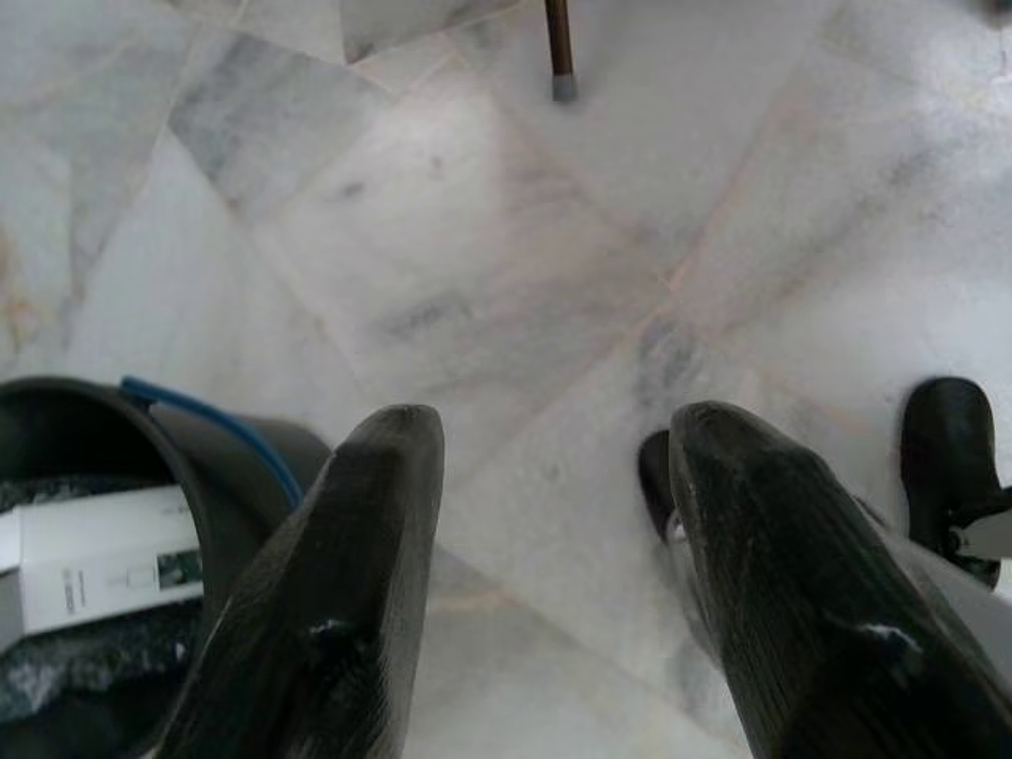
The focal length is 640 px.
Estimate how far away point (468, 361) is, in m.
0.676
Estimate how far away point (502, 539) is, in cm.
65.8
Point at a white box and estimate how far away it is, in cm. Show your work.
Position in the image: (83, 560)
Edge pixels: (73, 500), (105, 617)
Size in the image = √((105 - 73)² + (617 - 500)²) = 121 px
Actual size ≈ 10.5 cm
Distance from the camera = focal length · actual size / size in the image = 640 · 10.5 / 121 = 55.5 cm
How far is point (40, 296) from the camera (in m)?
0.809
